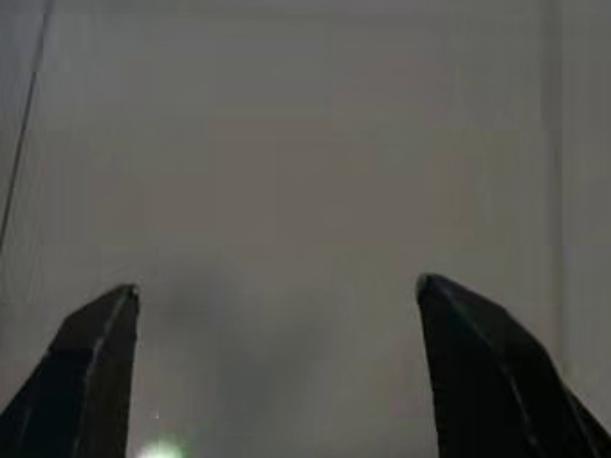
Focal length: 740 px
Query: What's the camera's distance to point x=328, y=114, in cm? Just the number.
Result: 79
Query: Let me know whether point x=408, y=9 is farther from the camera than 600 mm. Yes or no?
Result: Yes.
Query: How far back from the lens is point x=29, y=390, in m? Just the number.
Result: 0.08
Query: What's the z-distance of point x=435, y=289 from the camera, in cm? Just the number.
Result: 11
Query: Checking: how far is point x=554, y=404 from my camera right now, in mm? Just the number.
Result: 83
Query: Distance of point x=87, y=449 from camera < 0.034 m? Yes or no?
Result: No.
